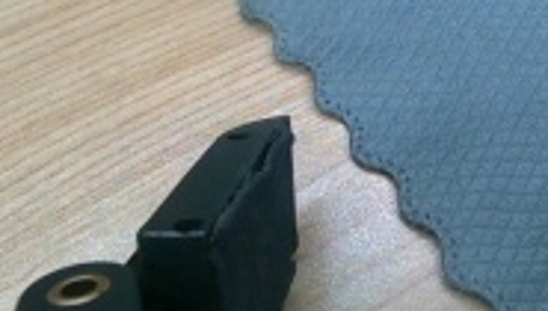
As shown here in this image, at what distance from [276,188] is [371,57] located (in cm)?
4.8

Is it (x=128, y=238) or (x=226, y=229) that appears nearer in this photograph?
(x=226, y=229)

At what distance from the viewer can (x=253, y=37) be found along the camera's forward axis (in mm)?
132

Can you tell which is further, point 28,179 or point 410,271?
point 28,179

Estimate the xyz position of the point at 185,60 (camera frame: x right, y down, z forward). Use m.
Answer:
(-0.017, -0.019, 0.132)

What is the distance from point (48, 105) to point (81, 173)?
0.057 ft

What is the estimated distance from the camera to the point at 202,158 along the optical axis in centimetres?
8.5

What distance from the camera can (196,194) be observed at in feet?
0.251

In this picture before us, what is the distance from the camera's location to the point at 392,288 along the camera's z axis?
0.103 metres

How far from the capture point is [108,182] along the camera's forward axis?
0.122m

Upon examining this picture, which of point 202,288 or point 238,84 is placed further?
point 238,84

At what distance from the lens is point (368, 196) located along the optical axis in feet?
0.364

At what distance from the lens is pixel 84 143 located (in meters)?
0.126

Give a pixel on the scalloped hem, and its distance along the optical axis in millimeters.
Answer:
[404,176], 112 millimeters

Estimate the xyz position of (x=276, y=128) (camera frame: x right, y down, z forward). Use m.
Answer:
(0.001, -0.004, 0.092)

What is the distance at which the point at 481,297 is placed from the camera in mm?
99

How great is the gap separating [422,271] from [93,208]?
0.057 m

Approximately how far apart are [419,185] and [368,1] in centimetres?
4.3
